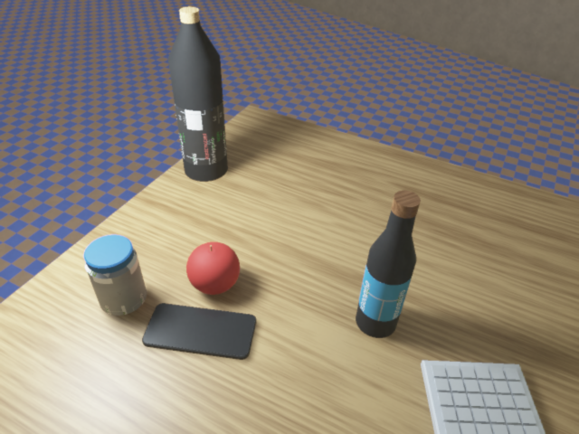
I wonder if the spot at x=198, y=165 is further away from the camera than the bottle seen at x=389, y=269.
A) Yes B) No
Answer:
A)
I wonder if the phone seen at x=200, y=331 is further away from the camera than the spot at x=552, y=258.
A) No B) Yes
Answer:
A)
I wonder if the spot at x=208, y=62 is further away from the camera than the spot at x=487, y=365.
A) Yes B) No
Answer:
A)
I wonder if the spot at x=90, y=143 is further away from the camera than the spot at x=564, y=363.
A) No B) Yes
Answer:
B)
